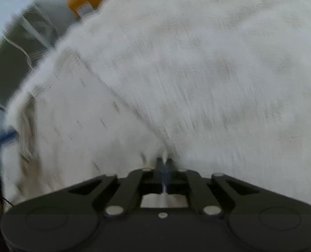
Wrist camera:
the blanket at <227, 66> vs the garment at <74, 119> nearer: The blanket.
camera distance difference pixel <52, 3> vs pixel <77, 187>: 71.9 centimeters.
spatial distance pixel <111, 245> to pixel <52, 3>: 143.1 centimeters.
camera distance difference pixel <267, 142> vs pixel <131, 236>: 9.8 centimeters.
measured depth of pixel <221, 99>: 18.3 centimeters.
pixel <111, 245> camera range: 4.1 centimeters.
